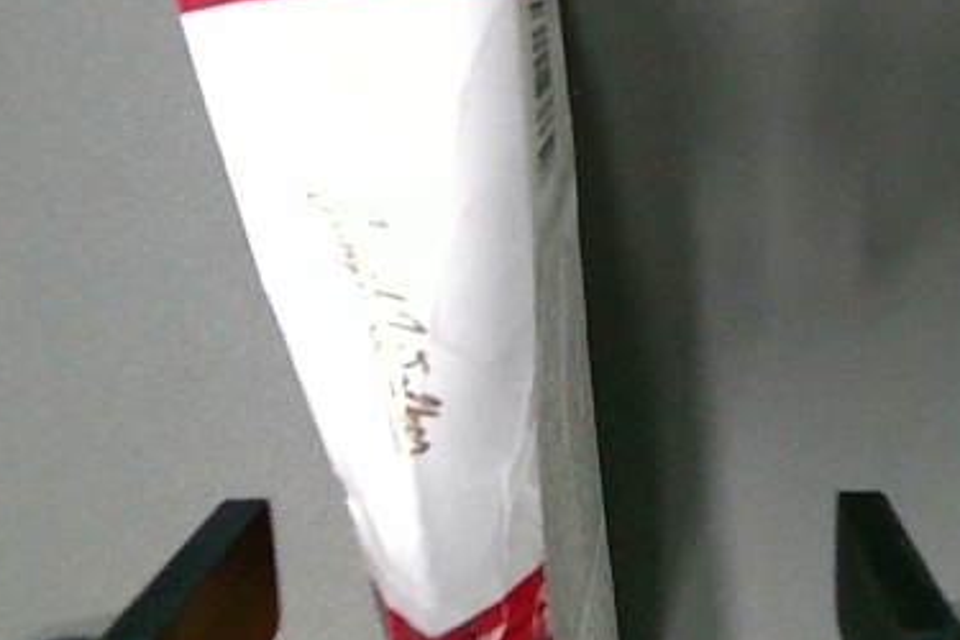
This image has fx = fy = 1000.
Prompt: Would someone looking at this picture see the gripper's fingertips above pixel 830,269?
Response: no

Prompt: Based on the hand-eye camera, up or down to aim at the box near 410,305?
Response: up

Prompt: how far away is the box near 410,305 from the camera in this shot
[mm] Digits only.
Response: 118

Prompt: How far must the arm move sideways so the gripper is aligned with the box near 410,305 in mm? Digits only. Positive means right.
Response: -13

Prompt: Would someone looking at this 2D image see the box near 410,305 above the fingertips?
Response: yes

